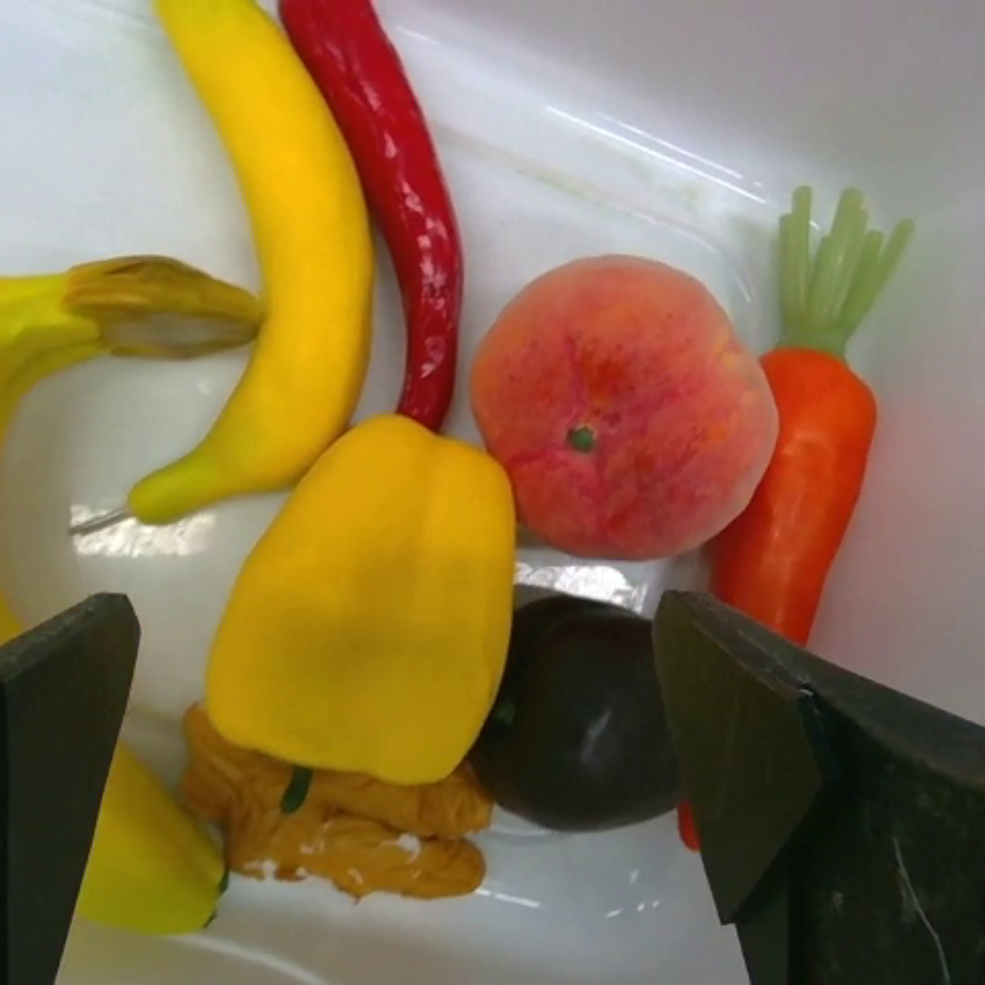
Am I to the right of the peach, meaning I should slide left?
No.
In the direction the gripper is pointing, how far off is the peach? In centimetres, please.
The along-axis distance from the fingertips to the peach works out to 7.1 cm.
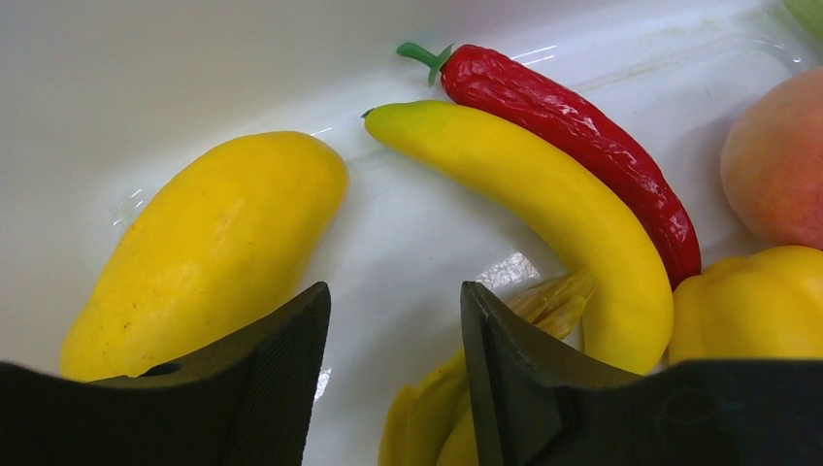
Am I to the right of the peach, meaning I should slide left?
No.
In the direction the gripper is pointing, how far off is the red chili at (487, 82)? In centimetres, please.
The along-axis distance from the fingertips to the red chili works out to 6.9 cm.
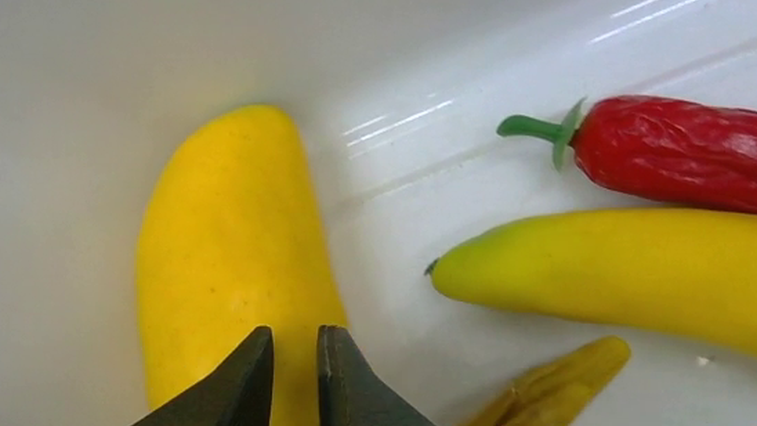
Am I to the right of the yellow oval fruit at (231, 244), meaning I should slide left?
Yes.
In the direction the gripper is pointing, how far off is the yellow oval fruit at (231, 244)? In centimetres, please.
The along-axis distance from the fingertips to the yellow oval fruit at (231, 244) works out to 2.6 cm.
